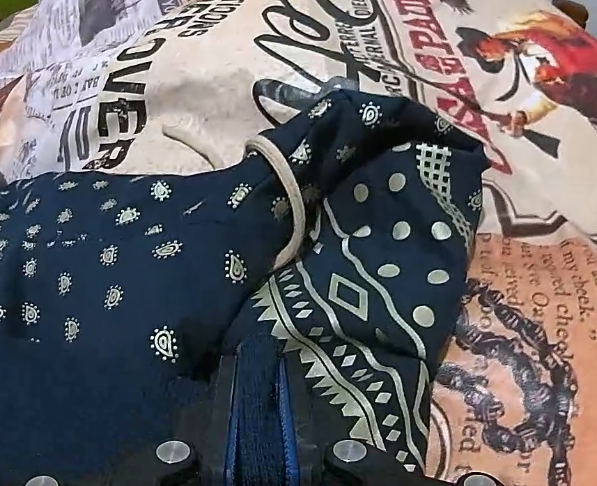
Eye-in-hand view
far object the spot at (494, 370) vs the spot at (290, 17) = the spot at (290, 17)
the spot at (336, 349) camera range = 13.8 cm
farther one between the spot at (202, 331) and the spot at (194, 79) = the spot at (194, 79)
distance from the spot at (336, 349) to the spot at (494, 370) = 6.5 cm
